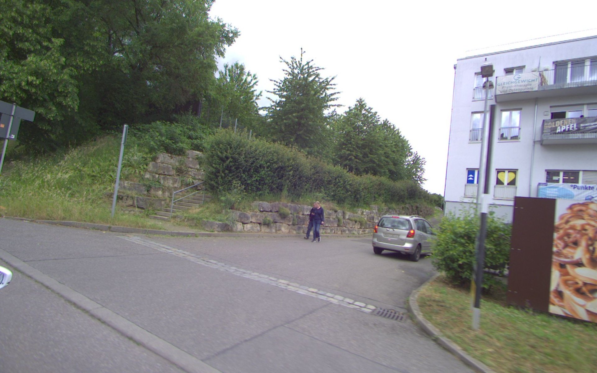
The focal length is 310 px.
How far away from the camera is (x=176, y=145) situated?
586 inches

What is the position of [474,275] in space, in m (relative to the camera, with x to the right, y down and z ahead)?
(3.89, 1.74, 6.84)

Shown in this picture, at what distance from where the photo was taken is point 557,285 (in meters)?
5.69

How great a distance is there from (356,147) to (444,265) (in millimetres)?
29385

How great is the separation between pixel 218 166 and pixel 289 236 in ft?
14.4

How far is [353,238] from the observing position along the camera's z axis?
19.0 metres

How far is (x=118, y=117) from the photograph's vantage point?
58.9ft

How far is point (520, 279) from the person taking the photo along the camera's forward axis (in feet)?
19.7

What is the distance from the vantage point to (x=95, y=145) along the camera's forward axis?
1400 cm

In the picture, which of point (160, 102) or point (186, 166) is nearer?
point (186, 166)

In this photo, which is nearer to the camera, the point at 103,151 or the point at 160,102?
the point at 103,151

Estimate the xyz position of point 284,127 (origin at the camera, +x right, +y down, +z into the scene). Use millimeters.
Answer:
(-1203, -5001, 23794)

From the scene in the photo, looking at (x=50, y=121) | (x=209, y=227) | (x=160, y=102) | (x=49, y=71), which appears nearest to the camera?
(x=209, y=227)

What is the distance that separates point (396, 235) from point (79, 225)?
985cm

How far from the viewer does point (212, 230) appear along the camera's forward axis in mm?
10372

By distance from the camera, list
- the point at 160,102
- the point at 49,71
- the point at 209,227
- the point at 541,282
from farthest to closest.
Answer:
the point at 160,102 > the point at 49,71 > the point at 209,227 > the point at 541,282

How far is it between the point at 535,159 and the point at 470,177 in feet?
14.1

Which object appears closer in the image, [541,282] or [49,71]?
[541,282]

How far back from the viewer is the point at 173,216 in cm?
1150

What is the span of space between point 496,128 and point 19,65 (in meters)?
16.2

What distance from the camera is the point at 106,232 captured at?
8.11 metres

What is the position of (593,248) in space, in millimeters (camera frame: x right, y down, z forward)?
(5240, 919, 5470)

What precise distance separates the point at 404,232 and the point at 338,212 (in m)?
8.25
